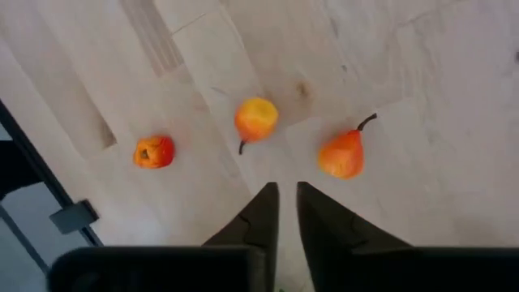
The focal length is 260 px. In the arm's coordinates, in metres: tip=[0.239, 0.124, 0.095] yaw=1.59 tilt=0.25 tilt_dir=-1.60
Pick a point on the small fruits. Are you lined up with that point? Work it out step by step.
Small fruits: pixel (154, 151)
Where the gripper would land: (306, 128)
Offset right in the image ≈ -0.115 m
Offset up in the image ≈ -0.019 m
Image right, in the arm's axes = (cos(yaw), sin(yaw)) = (cos(1.59), sin(1.59)) = (-0.019, 1.000)
Image up, in the arm's axes = (-sin(yaw), cos(yaw)) = (-1.000, -0.019)
Move = offset right * image right + offset up * image up = -0.115 * (-0.019, 1.000) + (-0.019) * (-1.000, -0.019) = (0.021, -0.115) m
Goal = tip + move = (0.239, 0.124) + (0.021, -0.115) = (0.260, 0.009) m
Length of the move = sqrt(0.021^2 + (-0.115)^2) = 0.117 m
Lined up (within 0.02 m)? 0.117 >= 0.02, so no
